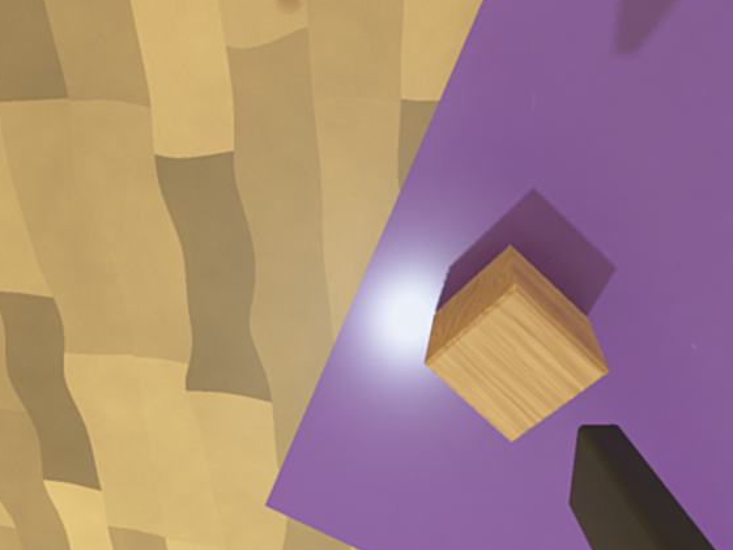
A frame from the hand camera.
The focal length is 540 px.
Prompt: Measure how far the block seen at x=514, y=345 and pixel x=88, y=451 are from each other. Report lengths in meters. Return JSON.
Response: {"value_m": 0.235}

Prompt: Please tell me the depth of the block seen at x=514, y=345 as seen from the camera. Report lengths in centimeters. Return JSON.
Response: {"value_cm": 17.2}

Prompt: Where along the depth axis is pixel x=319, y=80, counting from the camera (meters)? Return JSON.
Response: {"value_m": 0.196}

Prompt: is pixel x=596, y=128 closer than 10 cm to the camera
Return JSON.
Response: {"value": false}

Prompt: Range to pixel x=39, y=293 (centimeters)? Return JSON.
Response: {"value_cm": 25.7}

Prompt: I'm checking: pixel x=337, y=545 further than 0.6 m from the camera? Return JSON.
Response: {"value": false}

